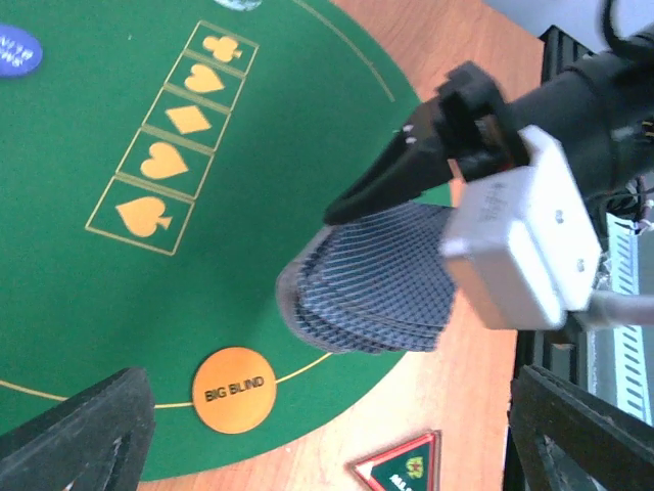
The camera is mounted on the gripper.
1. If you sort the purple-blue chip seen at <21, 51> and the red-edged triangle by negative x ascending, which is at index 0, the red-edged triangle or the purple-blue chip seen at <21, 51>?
the red-edged triangle
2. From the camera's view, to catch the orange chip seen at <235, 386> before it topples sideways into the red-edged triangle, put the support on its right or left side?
right
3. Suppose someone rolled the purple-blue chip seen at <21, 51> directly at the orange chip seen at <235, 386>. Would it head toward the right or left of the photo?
right
